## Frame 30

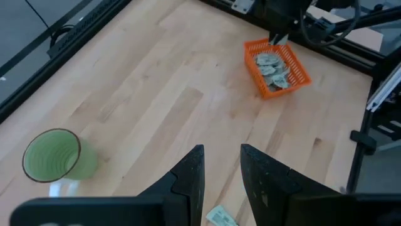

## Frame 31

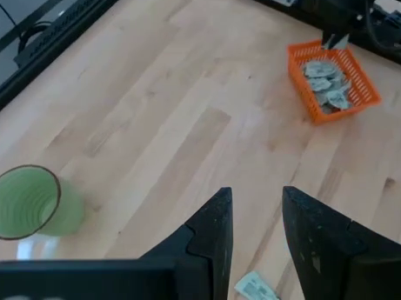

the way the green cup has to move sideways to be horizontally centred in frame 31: right.
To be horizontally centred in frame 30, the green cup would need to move right.
